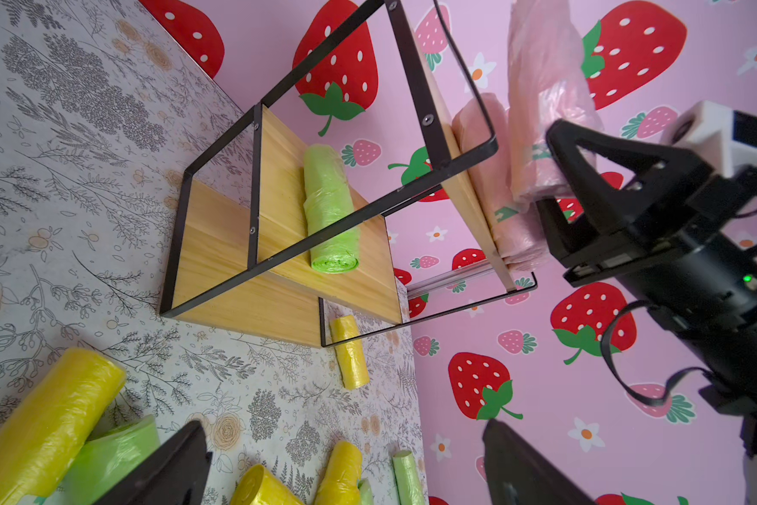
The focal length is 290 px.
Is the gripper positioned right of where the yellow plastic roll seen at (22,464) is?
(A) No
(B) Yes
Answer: (B) Yes
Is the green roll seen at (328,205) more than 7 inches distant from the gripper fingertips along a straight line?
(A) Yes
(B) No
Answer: (A) Yes
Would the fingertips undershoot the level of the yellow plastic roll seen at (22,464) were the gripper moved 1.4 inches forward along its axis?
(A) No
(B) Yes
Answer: (B) Yes
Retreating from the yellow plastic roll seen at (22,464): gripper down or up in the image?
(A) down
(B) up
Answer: (B) up
